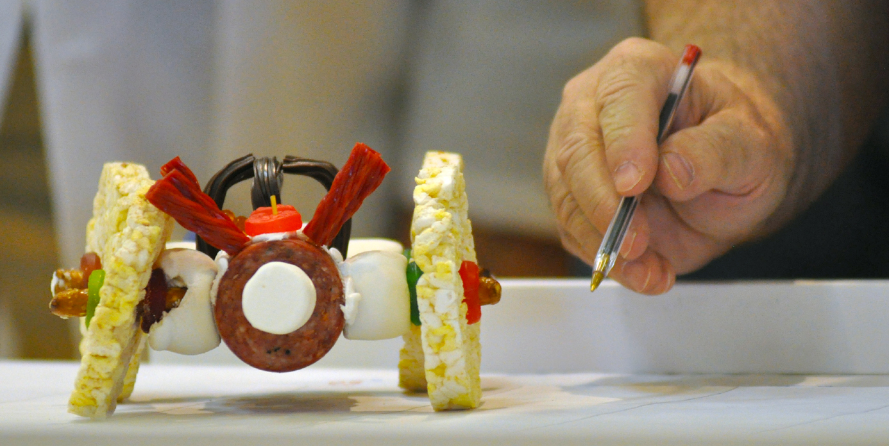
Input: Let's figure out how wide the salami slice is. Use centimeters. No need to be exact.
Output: To fit around the salami slice, the fingers should spread 5 cm.
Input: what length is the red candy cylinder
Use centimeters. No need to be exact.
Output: In real life, the red candy cylinder is about 2 cm long.
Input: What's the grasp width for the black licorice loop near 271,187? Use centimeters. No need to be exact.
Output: The physical width of the black licorice loop near 271,187 comes out to 6 cm.
